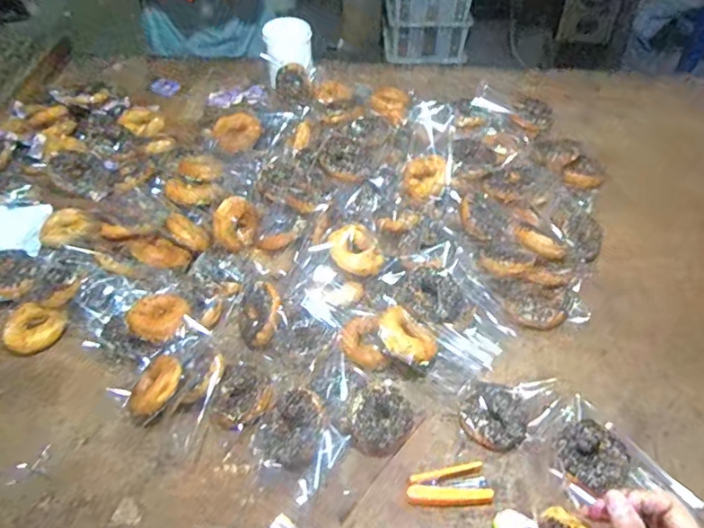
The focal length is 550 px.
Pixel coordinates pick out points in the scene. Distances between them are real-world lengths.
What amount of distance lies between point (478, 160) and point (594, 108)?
484mm

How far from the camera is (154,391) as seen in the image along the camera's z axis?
2.340ft

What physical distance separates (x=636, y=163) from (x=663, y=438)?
24.09 inches

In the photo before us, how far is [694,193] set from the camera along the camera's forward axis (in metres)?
1.038

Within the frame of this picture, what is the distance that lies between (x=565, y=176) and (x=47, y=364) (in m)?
0.942

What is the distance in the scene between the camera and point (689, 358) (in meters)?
0.788

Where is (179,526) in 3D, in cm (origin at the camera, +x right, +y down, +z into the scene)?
(-20.8, 31.6, 65.3)

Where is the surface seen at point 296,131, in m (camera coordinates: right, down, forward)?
(-0.109, -0.261, 1.082)

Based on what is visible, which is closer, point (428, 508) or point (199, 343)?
point (428, 508)

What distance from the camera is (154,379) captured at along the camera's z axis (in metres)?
0.721

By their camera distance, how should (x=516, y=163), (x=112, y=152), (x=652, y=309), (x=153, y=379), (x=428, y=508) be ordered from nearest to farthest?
1. (x=428, y=508)
2. (x=153, y=379)
3. (x=652, y=309)
4. (x=516, y=163)
5. (x=112, y=152)

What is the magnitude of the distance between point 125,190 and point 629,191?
0.938 metres

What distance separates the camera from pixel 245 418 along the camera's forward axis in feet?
2.348

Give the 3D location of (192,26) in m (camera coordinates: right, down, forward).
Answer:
(-0.407, -0.607, 1.403)

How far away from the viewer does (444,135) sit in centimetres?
114.2

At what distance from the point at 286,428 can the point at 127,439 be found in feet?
0.721

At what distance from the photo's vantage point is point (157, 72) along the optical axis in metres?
1.449

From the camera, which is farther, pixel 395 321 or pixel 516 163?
pixel 516 163

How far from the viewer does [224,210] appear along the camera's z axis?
0.898 metres

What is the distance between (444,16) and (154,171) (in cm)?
175.9

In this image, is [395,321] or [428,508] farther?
[395,321]

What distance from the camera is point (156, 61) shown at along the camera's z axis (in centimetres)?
144.1

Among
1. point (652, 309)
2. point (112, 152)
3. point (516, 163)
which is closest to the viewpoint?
point (652, 309)
